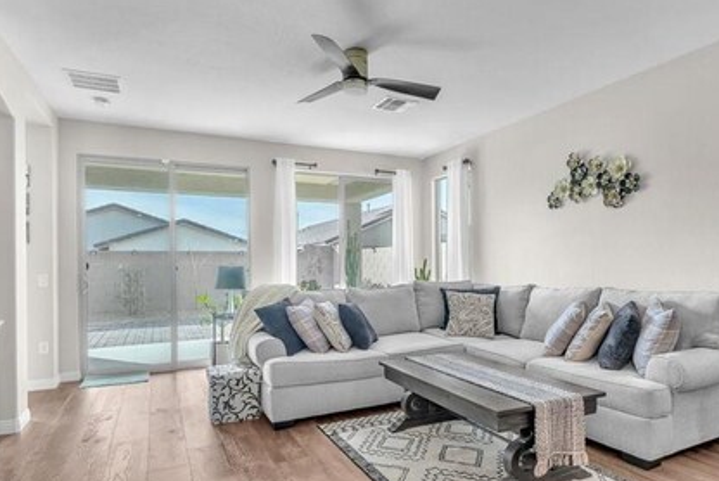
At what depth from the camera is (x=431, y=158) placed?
6.67m

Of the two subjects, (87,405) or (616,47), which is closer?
(616,47)

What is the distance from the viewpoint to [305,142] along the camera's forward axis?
594cm

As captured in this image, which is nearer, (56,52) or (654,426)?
(654,426)

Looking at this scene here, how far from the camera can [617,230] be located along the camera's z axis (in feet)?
12.8

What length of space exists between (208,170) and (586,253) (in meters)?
4.27

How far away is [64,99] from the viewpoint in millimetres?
4439

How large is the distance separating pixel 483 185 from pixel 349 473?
12.9 ft

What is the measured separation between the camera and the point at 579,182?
4.27m

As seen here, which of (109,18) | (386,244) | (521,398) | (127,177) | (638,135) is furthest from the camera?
(386,244)

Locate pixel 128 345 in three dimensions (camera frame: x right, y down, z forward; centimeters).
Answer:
(-257, 119, 528)

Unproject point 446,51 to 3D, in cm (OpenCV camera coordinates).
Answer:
(64, -136, 340)

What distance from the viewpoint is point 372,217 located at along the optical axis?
6.59 meters

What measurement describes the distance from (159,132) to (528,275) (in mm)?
4386

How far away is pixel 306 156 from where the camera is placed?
20.0 ft

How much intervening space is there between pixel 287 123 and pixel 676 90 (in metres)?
3.57

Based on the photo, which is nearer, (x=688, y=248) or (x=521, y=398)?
(x=521, y=398)

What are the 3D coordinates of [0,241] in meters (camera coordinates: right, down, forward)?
(-2.52, 0.02, 3.41)

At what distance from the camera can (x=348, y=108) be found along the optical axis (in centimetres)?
461

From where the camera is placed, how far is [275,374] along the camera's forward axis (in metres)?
3.36

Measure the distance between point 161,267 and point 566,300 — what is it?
4.29m

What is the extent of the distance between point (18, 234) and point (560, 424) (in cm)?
385

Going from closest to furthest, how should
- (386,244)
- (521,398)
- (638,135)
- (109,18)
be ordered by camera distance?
1. (521,398)
2. (109,18)
3. (638,135)
4. (386,244)
